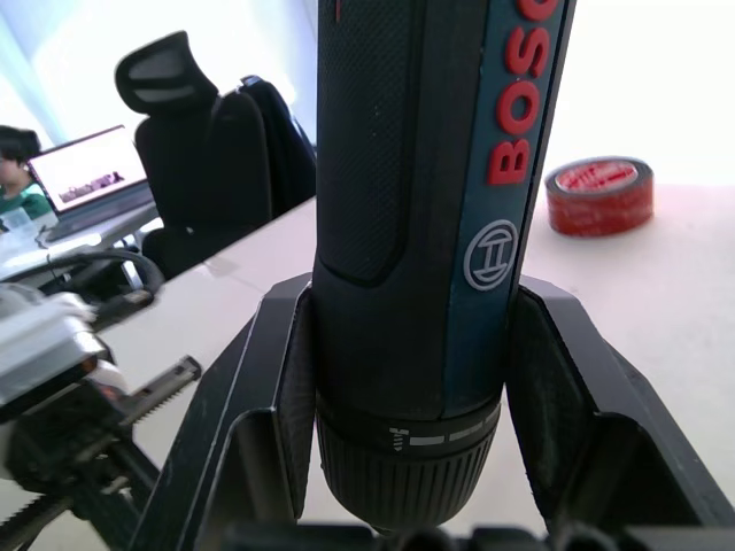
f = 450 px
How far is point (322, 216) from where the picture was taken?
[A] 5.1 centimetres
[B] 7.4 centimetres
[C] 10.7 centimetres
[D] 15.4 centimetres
B
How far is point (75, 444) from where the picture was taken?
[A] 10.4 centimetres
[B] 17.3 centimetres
B
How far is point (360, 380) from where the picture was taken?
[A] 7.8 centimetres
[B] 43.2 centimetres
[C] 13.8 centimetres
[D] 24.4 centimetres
A
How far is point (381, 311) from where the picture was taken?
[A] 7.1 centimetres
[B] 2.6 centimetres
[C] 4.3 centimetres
A
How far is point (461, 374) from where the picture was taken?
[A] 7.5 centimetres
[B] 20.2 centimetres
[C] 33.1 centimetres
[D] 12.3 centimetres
A
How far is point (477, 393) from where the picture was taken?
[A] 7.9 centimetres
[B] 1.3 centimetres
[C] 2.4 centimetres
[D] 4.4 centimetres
A
